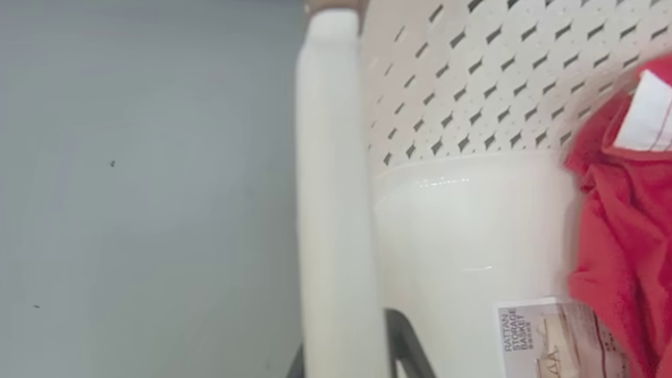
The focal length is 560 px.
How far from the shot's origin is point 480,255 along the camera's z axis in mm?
246

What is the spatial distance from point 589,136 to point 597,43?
58 mm

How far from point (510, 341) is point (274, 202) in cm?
11.9

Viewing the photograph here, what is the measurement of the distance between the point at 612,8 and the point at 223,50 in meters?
0.16

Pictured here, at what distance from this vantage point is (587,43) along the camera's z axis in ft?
0.64

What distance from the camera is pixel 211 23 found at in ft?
0.89

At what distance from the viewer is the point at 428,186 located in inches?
9.94

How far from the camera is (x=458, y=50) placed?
18.5cm

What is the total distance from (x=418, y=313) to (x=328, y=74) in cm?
16.3

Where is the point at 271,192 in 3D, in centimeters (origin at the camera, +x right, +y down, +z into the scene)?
(-2.8, 0.2, 24.9)

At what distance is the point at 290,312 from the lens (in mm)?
234

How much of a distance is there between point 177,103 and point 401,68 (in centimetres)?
11.6

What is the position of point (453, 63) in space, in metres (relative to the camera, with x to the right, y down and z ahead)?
(0.038, -0.040, 0.191)

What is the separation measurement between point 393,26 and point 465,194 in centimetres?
11.2

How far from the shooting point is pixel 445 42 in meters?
0.18

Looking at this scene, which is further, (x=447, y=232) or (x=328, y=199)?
(x=447, y=232)

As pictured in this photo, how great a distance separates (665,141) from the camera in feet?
0.67

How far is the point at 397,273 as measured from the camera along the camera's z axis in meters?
0.24

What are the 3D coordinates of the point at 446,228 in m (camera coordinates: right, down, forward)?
(0.049, 0.018, 0.249)

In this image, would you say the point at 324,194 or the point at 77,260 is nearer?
the point at 324,194

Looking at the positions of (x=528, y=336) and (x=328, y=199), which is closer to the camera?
(x=328, y=199)
